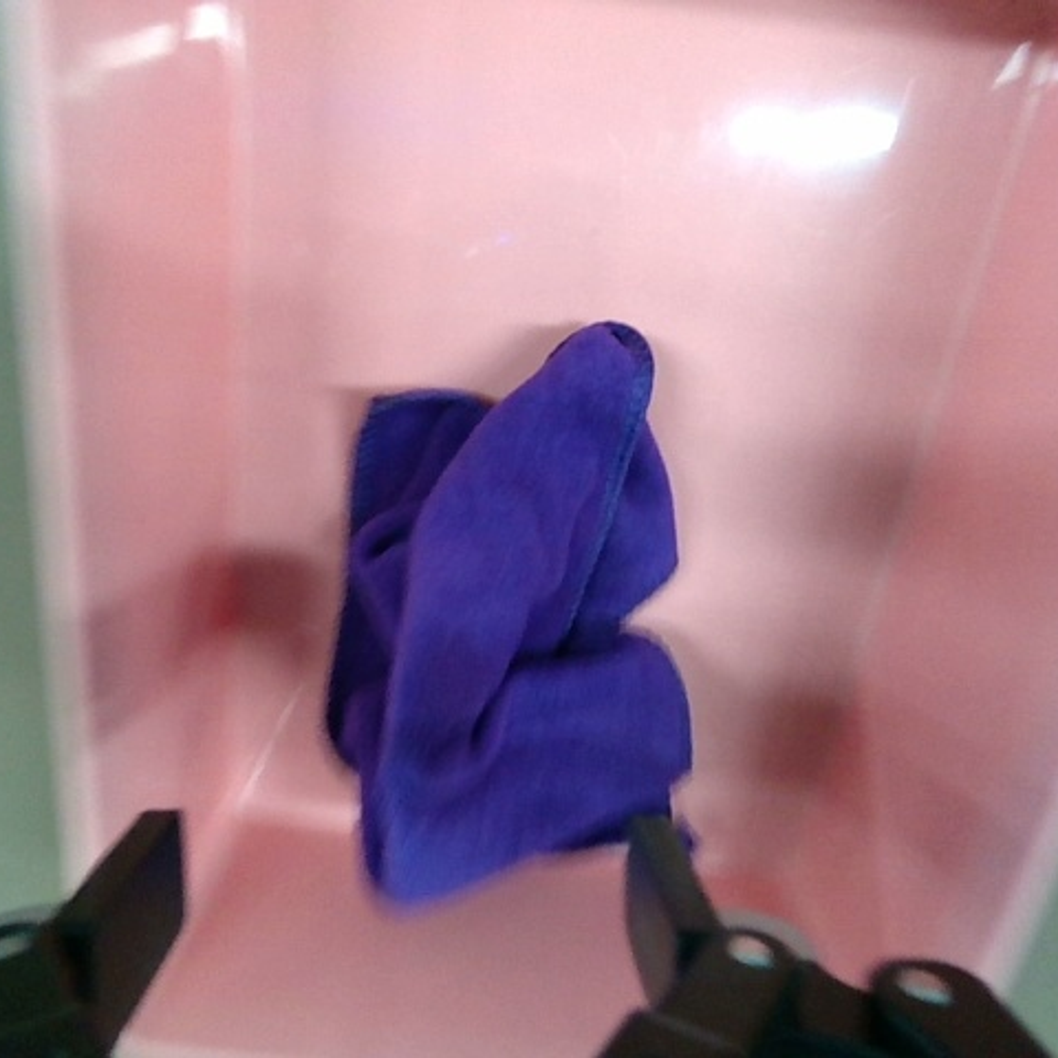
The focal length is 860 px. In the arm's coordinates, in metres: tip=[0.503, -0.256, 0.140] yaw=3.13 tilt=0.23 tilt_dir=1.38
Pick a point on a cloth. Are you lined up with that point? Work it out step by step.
Cloth: pixel (512, 640)
Spot straight below the gripper: (438, 667)
Error right in the picture ≈ 0.020 m
Error up in the picture ≈ -0.001 m
Picture right, in the arm's axes = (cos(yaw), sin(yaw)) = (cos(3.13), sin(3.13)) = (-1.000, 0.012)
Picture up, in the arm's axes = (-sin(yaw), cos(yaw)) = (-0.012, -1.000)
Move = error right × picture right + error up × picture up = 0.020 × (-1.000, 0.012) + (-0.001) × (-0.012, -1.000) = (-0.020, 0.001) m
Target = tip + move = (0.503, -0.256) + (-0.020, 0.001) = (0.483, -0.255) m
Distance to move = √((-0.020)² + 0.001²) = 0.02002 m
Lined up (within 0.02 m)? 0.02002 ≥ 0.02, so no
